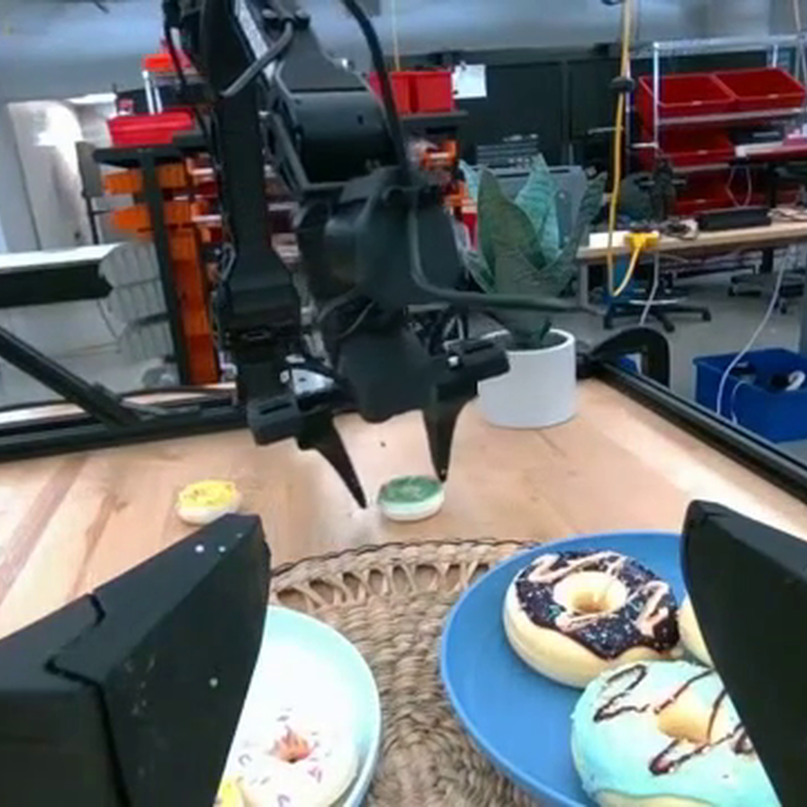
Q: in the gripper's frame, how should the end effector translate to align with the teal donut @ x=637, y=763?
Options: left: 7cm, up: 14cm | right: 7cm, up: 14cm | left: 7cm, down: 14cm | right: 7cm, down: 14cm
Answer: right: 7cm, down: 14cm
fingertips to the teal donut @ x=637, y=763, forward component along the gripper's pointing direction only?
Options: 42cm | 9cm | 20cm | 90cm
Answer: 9cm
